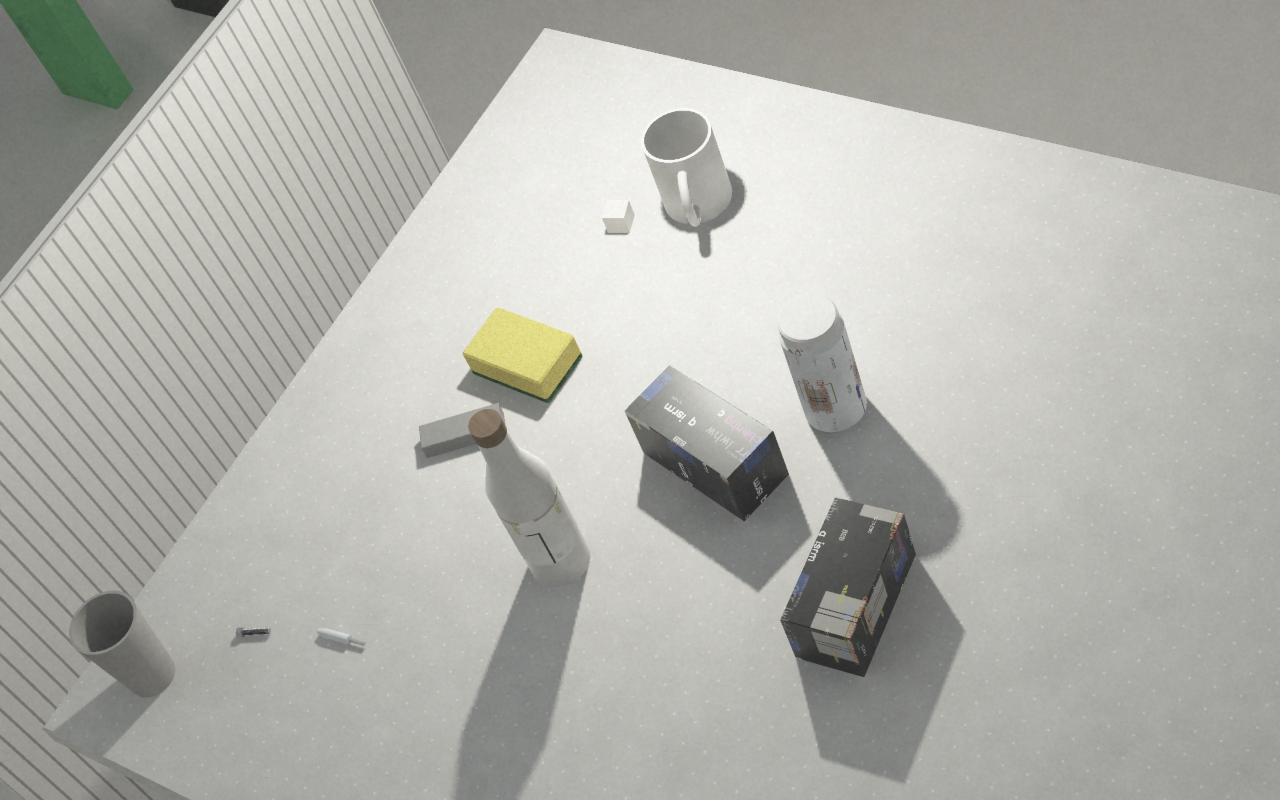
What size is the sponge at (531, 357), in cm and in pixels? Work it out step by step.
Physical size ≈ 10.7 cm
Opposite edges: (475, 335), (570, 373)
Apparent size = sqrt((570 - 475)^2 + (373 - 335)^2) = 102 px
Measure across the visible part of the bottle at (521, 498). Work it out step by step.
Physical size ≈ 5.9 cm
Opposite edges: (496, 512), (554, 481)
Apparent size = sqrt((554 - 496)^2 + (512 - 481)^2) = 66 px
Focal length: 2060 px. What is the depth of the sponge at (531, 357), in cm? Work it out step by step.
Distance from the camera = focal length * physical size / apparent size = 2060 * 10.7 / 102 = 216.1 cm
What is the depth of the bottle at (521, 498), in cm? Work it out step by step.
Distance from the camera = focal length * physical size / apparent size = 2060 * 5.9 / 66 = 184.2 cm
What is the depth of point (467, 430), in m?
2.061
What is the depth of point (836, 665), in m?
1.811
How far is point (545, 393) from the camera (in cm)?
206.6
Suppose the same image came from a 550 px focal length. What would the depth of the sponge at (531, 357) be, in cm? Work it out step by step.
Distance from the camera = focal length * physical size / apparent size = 550 * 10.7 / 102 = 57.7 cm
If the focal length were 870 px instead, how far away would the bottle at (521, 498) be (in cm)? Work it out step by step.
Distance from the camera = focal length * physical size / apparent size = 870 * 5.9 / 66 = 77.8 cm
